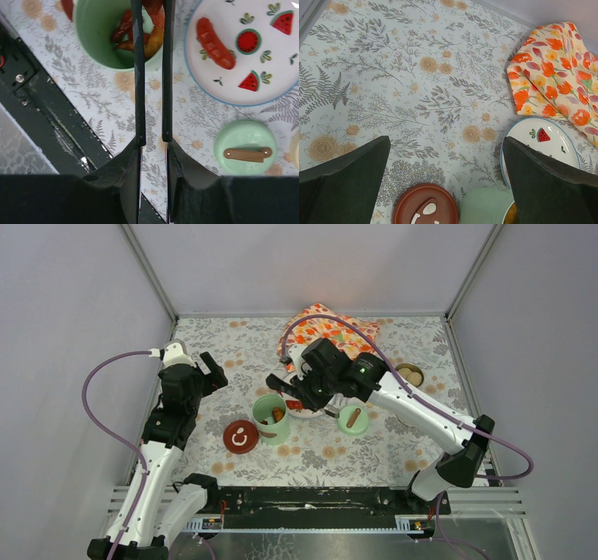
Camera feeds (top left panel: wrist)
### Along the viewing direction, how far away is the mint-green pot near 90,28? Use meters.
0.255

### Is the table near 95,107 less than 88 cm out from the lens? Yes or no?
Yes.

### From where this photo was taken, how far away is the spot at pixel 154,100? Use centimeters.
37.8

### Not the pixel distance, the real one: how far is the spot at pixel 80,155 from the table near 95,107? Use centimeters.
10.9

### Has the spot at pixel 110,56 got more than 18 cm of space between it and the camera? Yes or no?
Yes.

